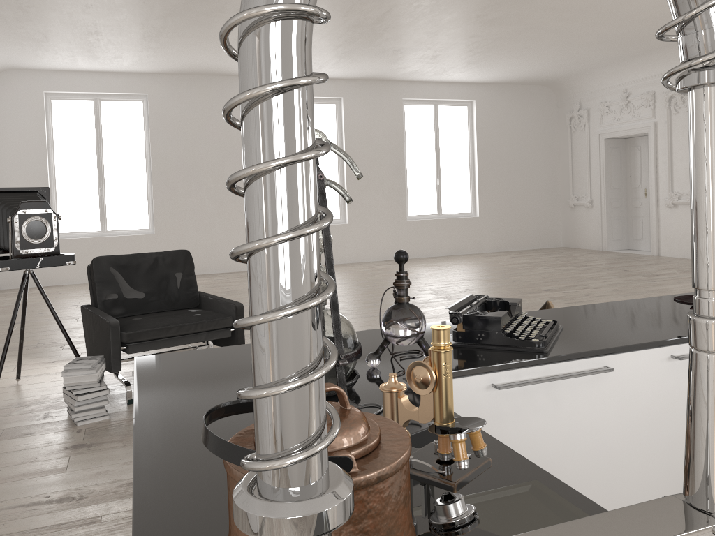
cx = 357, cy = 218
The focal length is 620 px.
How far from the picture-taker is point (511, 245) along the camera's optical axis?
14223 millimetres

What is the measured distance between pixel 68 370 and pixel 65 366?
4 centimetres

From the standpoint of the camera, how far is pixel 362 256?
12991mm

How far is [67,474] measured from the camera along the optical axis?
10.2 feet

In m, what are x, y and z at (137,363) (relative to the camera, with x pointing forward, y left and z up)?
(1.79, 0.64, -0.42)

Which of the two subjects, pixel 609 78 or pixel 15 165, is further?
pixel 609 78

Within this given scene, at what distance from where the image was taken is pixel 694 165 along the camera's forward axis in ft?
0.71

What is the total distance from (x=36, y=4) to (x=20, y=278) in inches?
212

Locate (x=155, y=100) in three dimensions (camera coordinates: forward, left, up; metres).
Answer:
(11.54, 3.78, 2.22)

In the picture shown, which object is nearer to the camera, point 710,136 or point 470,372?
point 710,136

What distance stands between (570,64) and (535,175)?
3.03 meters

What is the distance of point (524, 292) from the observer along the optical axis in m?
8.21

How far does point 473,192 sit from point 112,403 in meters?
10.8

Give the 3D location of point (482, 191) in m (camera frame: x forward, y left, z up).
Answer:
(13.94, -2.81, 0.61)

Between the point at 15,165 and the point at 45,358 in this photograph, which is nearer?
the point at 45,358

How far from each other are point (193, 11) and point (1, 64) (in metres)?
4.47

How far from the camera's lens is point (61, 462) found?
129 inches

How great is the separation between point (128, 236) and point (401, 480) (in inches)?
461

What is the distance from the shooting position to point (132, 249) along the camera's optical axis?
37.6ft

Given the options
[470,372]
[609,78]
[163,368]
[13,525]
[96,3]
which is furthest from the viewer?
[609,78]

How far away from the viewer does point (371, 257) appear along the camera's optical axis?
13.1 meters

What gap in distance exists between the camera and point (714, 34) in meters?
0.21

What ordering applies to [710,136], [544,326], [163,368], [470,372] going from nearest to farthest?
[710,136] < [470,372] < [163,368] < [544,326]
